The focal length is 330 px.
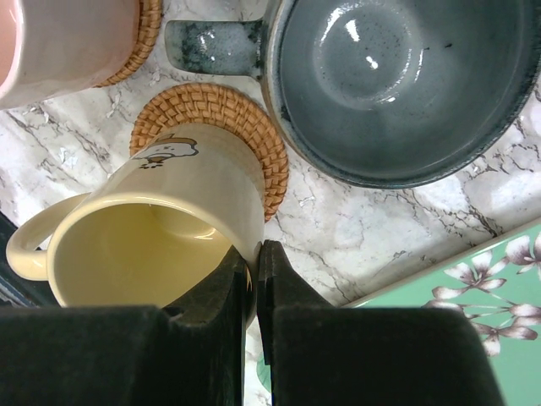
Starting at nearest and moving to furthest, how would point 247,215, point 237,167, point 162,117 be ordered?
1. point 247,215
2. point 237,167
3. point 162,117

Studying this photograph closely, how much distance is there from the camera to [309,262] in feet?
0.810

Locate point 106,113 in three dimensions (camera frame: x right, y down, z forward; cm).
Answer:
(-10.9, -5.9, 21.6)

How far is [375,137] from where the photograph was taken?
169mm

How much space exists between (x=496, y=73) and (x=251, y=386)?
0.322 metres

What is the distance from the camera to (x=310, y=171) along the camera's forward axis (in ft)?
0.706

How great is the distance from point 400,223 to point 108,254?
177 millimetres

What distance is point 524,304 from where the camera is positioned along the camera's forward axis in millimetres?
233

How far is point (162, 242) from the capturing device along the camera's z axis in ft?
0.640

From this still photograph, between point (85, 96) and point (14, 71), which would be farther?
point (85, 96)

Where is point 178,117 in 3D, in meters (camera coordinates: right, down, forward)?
(-0.058, -0.054, 0.206)

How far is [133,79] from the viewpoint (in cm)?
20.4

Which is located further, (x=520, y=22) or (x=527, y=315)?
(x=527, y=315)

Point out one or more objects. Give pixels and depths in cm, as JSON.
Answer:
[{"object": "grey cup", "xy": [397, 85], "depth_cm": 17.3}, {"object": "woven coaster", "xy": [215, 114], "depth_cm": 20.2}, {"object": "yellow cup", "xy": [161, 228], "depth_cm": 20.0}]

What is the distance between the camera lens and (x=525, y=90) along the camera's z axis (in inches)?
3.82

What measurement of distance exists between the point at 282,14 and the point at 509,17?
0.223 feet

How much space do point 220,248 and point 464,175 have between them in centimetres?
15.6

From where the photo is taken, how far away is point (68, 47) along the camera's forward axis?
127 millimetres
